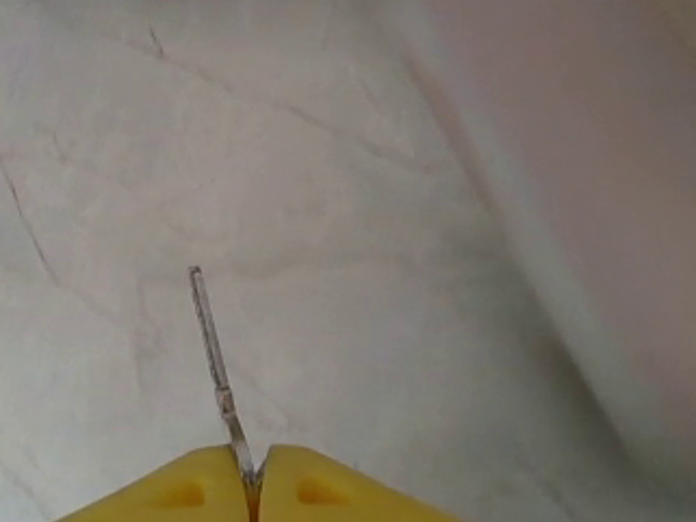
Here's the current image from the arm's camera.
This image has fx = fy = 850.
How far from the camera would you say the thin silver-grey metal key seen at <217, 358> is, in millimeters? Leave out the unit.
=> 153
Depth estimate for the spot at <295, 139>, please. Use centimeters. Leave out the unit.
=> 16.3
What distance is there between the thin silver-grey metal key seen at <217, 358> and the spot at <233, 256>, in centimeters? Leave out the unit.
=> 1.9
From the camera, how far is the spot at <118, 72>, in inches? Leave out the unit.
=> 6.7
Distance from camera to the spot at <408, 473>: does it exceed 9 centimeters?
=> yes
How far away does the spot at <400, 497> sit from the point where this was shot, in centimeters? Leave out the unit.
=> 8.2
